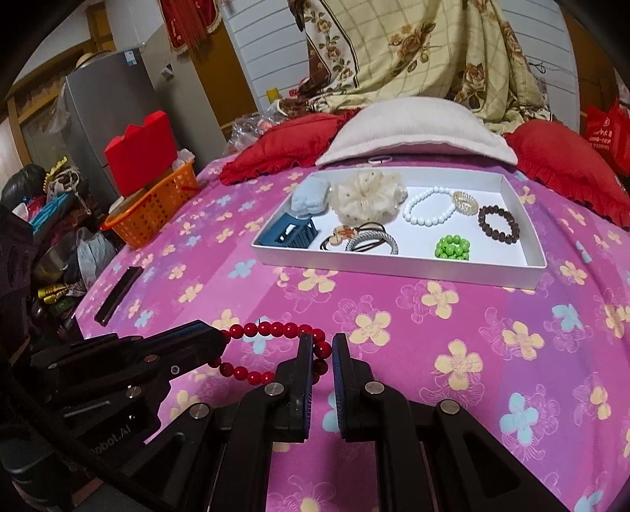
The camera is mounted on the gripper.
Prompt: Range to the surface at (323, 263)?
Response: around 268 millimetres

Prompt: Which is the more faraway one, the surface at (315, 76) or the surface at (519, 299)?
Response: the surface at (315, 76)

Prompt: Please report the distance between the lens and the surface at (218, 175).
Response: around 699 millimetres

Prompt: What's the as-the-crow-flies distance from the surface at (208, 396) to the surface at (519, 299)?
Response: around 318 millimetres

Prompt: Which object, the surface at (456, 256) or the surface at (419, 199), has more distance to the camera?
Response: the surface at (419, 199)

